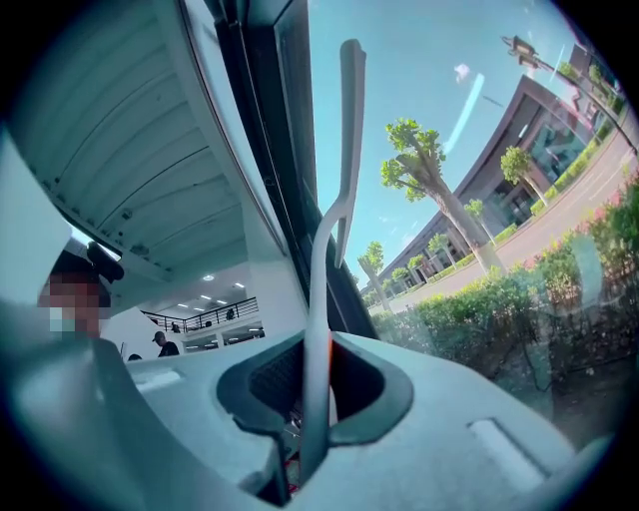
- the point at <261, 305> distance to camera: 67.1 centimetres
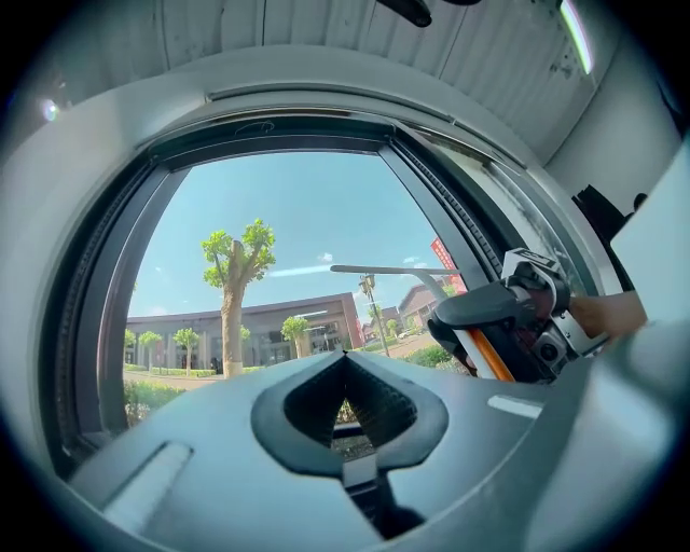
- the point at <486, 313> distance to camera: 10.6 centimetres
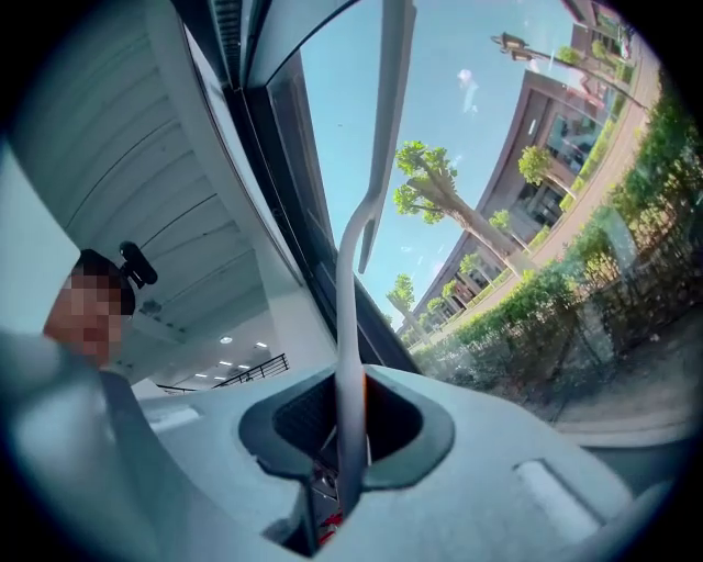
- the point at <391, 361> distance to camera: 62.3 centimetres
